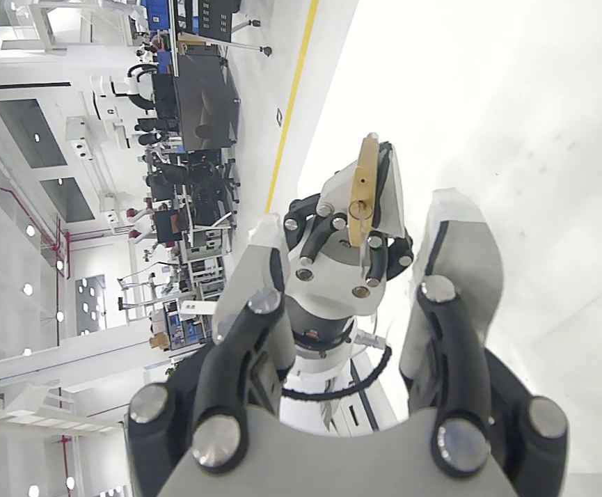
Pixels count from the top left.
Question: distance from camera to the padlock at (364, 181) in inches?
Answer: 6.2

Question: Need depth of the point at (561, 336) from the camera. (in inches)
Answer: 11.1

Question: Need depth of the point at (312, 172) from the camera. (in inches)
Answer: 26.1

